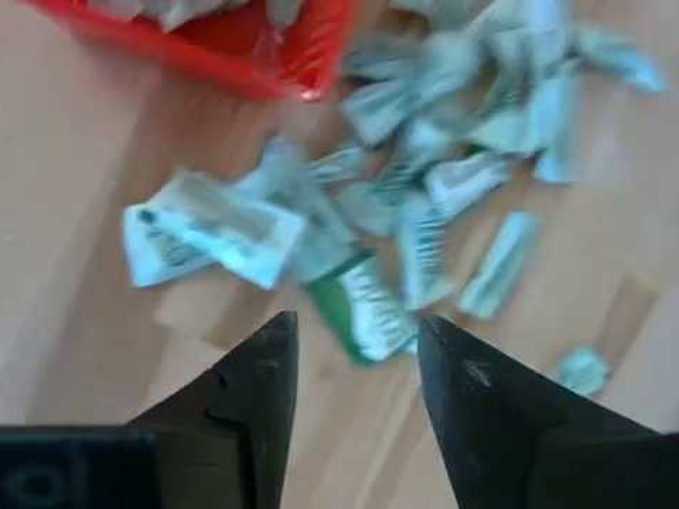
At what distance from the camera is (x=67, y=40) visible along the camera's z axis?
18.1 cm

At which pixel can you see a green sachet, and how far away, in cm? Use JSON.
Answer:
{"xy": [361, 311], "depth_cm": 21.9}

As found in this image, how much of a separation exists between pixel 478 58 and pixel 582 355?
0.570 feet

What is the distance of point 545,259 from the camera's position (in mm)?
259

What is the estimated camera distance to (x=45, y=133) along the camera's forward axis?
0.180 metres

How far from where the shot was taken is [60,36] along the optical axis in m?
0.181

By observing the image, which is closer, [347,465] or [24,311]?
[24,311]

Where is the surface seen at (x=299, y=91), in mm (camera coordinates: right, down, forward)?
(-14, -56, 156)

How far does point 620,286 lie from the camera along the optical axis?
27.7 cm

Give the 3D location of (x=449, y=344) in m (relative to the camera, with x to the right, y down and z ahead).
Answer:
(0.022, 0.018, 0.094)

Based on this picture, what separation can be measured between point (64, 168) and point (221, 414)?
6.50 inches

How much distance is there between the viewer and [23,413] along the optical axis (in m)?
0.180

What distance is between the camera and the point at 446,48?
20.9cm

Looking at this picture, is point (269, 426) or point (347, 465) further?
point (347, 465)

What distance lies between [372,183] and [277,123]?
0.052 meters

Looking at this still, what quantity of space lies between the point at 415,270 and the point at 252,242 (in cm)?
8.3

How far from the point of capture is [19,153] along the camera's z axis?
0.582ft

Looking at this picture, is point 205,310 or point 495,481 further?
point 205,310
